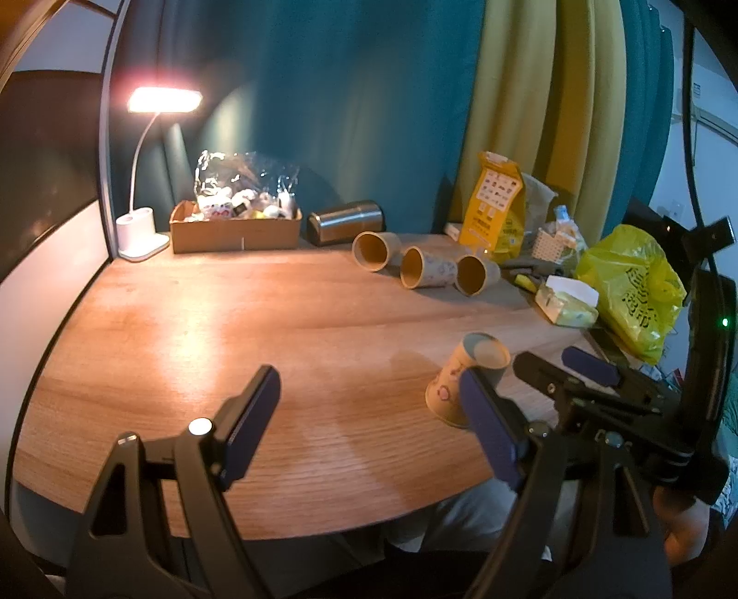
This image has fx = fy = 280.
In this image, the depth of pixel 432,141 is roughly 624 mm.
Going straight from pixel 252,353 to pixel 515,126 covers 834 mm.
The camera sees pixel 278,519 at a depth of 165 mm.
